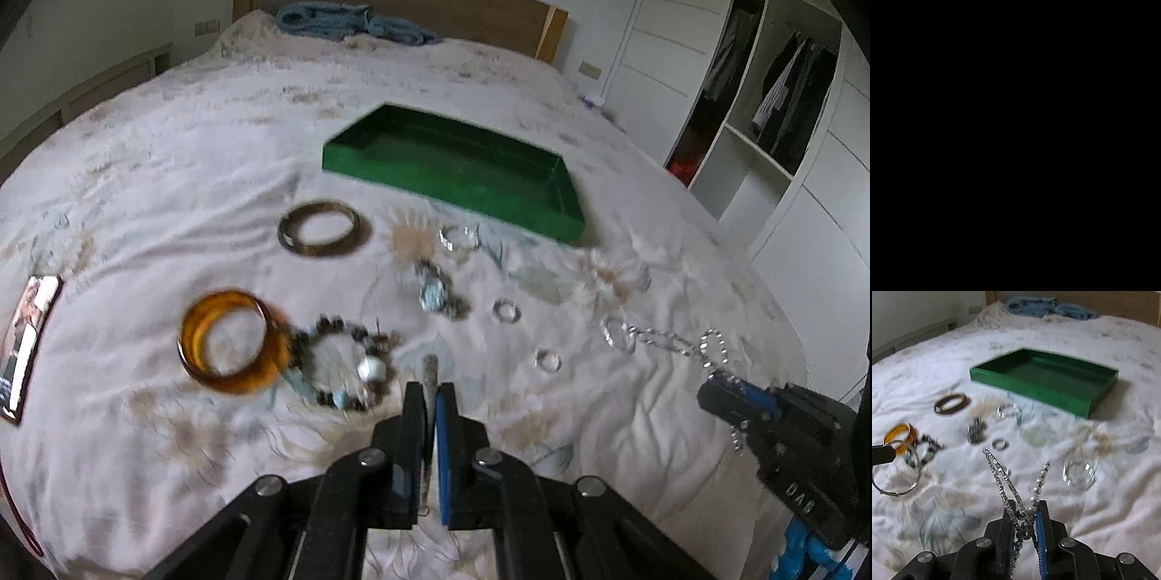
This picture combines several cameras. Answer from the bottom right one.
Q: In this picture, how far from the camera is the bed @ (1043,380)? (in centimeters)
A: I'd say 43.3 centimeters.
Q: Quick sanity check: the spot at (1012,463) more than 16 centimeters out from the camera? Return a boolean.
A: true
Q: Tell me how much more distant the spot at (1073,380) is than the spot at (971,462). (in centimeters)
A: Around 17.5 centimeters deeper.
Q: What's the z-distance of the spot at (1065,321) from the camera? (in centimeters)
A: Its depth is about 128.0 centimeters.
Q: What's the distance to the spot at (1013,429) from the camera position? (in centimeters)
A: It's about 30.1 centimeters away.
